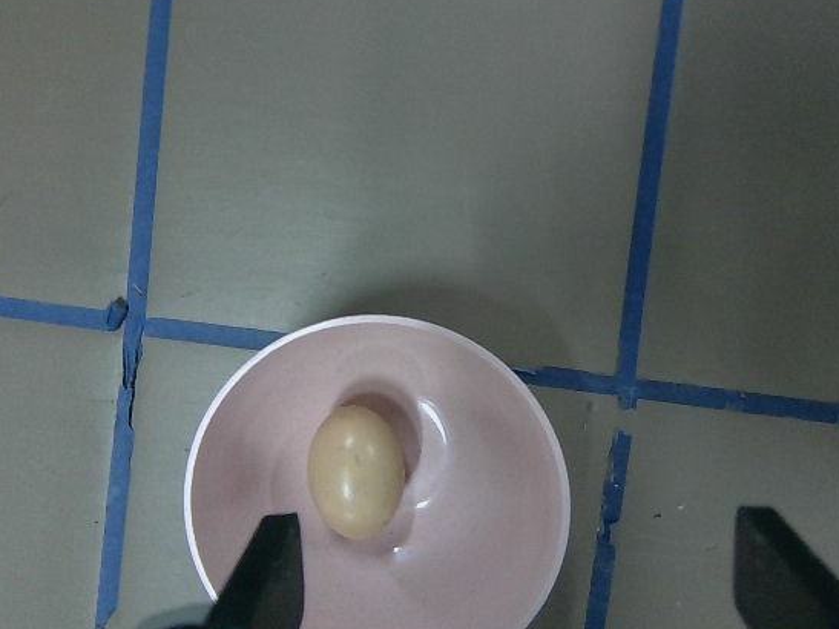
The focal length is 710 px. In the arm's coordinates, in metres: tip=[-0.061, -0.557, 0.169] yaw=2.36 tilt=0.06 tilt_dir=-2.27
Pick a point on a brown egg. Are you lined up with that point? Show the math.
Brown egg: pixel (358, 474)
Spot straight below the gripper: (489, 396)
Gap right in the image ≈ -0.056 m
Gap up in the image ≈ -0.033 m
Image right, in the arm's axes = (cos(yaw), sin(yaw)) = (cos(2.36), sin(2.36)) = (-0.710, 0.704)
Image up, in the arm's axes = (-sin(yaw), cos(yaw)) = (-0.704, -0.710)
Move = gap right × image right + gap up × image up = -0.056 × (-0.710, 0.704) + (-0.033) × (-0.704, -0.710) = (0.063, -0.016) m
New position = tip + move = (-0.061, -0.557) + (0.063, -0.016) = (0.002, -0.573) m
Distance to move = √(0.063² + (-0.016)²) = 0.065 m
Lined up (within 0.02 m)? 0.065 ≥ 0.02, so no
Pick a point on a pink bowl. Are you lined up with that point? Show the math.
Pink bowl: pixel (493, 413)
Spot straight below the gripper: (489, 396)
Gap right in the image ≈ 0.001 m
Gap up in the image ≈ -0.010 m
Image right, in the arm's axes = (cos(yaw), sin(yaw)) = (cos(2.36), sin(2.36)) = (-0.710, 0.704)
Image up, in the arm's axes = (-sin(yaw), cos(yaw)) = (-0.704, -0.710)
Move = gap right × image right + gap up × image up = 0.001 × (-0.710, 0.704) + (-0.010) × (-0.704, -0.710) = (0.006, 0.008) m
New position = tip + move = (-0.061, -0.557) + (0.006, 0.008) = (-0.055, -0.549) m
Distance to move = √(0.006² + 0.008²) = 0.010 m
Lined up (within 0.02 m)? 0.010 < 0.02, so yes
